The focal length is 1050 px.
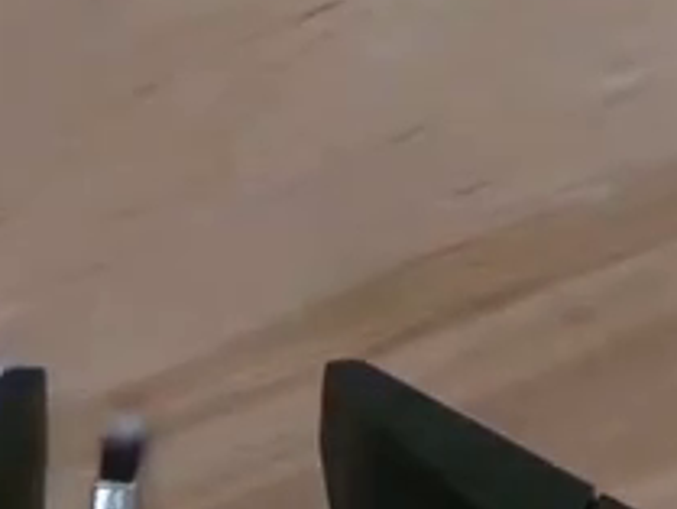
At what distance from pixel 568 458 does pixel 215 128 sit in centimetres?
5.8

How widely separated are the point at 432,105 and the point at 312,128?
0.013 metres

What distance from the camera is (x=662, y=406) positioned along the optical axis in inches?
5.25

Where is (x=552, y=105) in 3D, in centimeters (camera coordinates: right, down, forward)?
(2.2, -1.6, 12.0)

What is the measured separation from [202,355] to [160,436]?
12 mm

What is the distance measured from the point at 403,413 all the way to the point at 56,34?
55 mm

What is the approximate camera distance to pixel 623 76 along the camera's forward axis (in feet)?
0.394

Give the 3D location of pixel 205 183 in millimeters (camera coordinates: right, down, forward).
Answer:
(-15, -8, 119)

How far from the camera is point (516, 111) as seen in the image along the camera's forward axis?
12.0 centimetres

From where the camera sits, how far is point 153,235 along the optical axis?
0.120 meters

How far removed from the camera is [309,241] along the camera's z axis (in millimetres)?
122

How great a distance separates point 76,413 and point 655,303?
0.224ft

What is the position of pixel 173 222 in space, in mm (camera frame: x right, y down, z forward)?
(-19, -4, 120)

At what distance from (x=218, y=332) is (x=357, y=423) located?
0.034 m

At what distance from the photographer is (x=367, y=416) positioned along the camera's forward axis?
0.094 m

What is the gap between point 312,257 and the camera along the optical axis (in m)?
0.123

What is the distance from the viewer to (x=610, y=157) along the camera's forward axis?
12.3 centimetres

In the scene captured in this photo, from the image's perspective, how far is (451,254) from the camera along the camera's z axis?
12.5 cm
